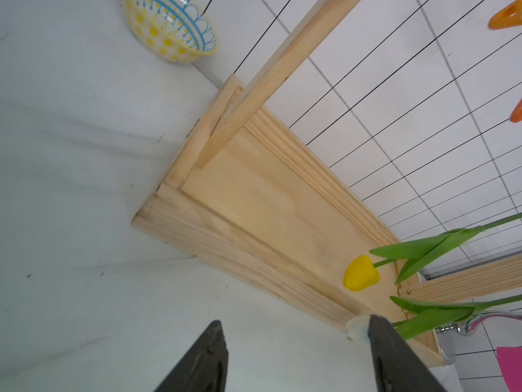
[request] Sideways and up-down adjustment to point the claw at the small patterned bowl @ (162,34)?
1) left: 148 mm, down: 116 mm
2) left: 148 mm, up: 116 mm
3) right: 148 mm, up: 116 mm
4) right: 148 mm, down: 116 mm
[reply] 2)
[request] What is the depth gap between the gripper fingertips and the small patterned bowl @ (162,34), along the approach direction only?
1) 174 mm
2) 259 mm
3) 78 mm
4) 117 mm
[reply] 2)
